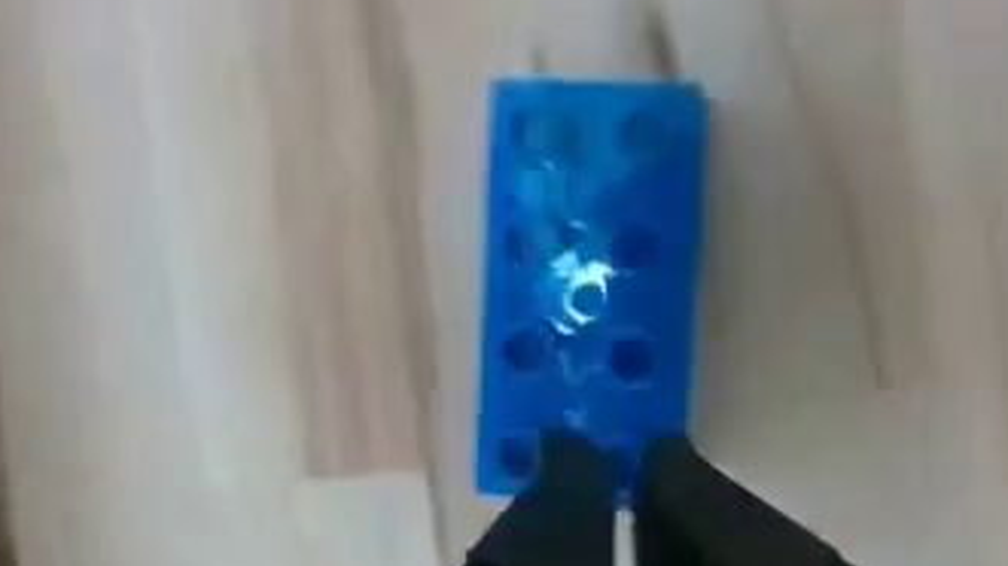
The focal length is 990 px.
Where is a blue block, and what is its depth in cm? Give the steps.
Position in the image: (592, 141)
Opposite edges: (486, 286), (693, 295)
Size in pixels = √((693 − 486)² + (295 − 286)²) = 207 px
Actual size ≈ 3.1 cm
Depth = focal length × actual size / size in pixels = 990 × 3.1 / 207 = 14.8 cm
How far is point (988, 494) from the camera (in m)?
0.158
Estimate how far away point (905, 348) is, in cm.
15.8
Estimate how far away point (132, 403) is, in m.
0.188
